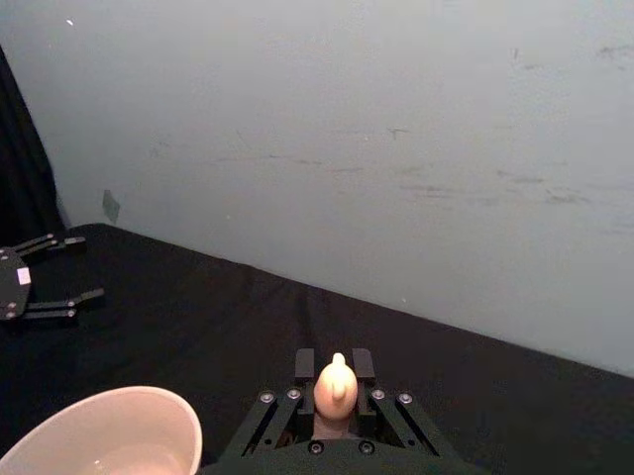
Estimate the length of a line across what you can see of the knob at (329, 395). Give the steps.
Actual size: about 1.5 cm
Edges: (314, 395), (355, 396)
Apparent size = sqrt((355 - 314)^2 + (396 - 395)^2) = 41 px
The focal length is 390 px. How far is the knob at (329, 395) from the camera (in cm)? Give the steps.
Distance from the camera = focal length * actual size / apparent size = 390 * 1.5 / 41 = 14.3 cm
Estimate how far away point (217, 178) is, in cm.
58.1
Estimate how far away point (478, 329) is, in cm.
44.0
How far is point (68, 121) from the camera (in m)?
0.747
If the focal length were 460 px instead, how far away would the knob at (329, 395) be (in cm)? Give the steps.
Distance from the camera = focal length * actual size / apparent size = 460 * 1.5 / 41 = 16.8 cm
